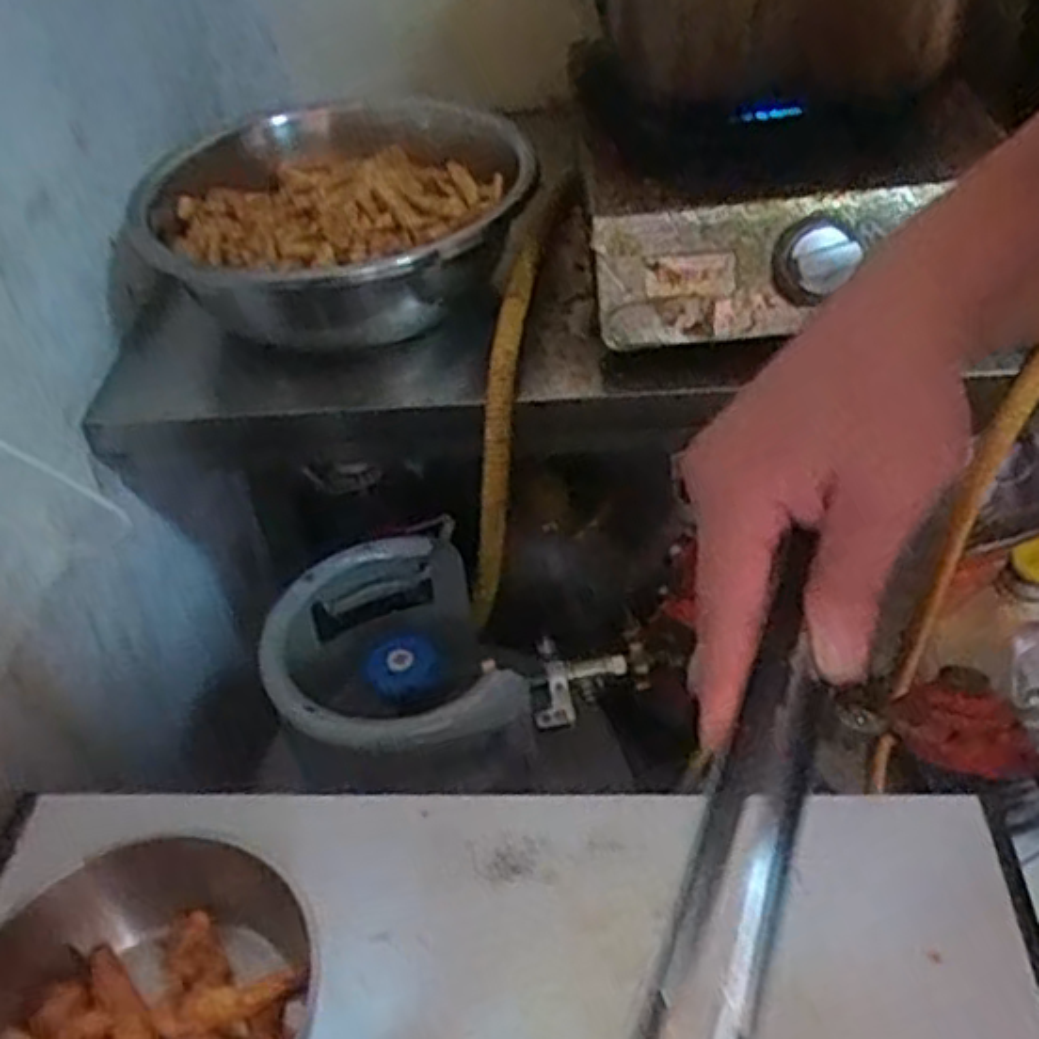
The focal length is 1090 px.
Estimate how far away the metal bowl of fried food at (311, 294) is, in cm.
81.0
